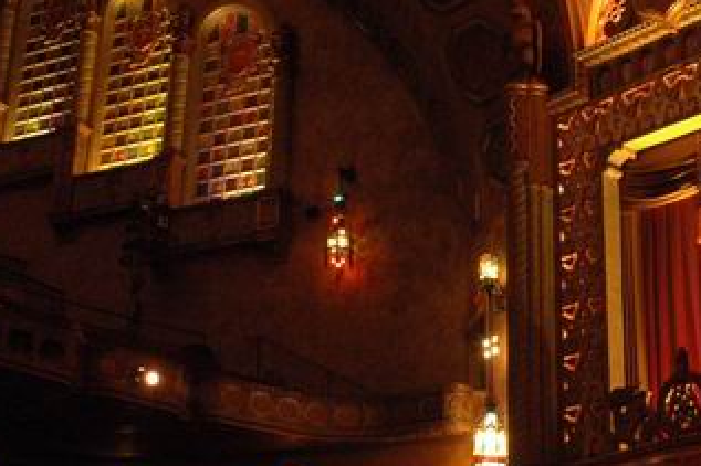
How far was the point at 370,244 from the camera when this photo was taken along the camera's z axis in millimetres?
18841

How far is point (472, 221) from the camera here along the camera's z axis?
57.2 ft

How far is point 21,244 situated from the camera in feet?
74.1

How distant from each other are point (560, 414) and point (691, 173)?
3.12m

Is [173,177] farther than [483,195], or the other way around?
[173,177]

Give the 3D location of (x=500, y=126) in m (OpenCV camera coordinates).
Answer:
(1.95, -1.37, 16.48)

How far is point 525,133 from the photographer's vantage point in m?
15.3

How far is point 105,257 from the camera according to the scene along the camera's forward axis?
21.6 metres

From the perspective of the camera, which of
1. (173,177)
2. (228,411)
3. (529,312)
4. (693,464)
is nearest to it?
(693,464)

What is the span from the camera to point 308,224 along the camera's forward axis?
64.6 feet

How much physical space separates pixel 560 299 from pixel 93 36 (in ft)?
38.1

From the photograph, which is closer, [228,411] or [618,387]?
[618,387]

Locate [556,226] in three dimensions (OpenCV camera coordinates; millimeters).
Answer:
(2449, -81, 15044)

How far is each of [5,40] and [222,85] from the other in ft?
16.4

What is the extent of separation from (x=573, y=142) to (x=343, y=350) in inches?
211

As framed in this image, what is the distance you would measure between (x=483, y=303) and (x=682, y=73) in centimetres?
411

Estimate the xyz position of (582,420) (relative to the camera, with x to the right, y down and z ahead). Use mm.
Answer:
(2575, 2087, 13904)

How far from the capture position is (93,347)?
17.4m

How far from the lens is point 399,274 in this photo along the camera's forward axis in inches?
726

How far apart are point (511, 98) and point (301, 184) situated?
17.4 ft

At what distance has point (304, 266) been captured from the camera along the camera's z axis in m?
19.6

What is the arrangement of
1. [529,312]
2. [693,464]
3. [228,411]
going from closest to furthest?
[693,464] → [529,312] → [228,411]
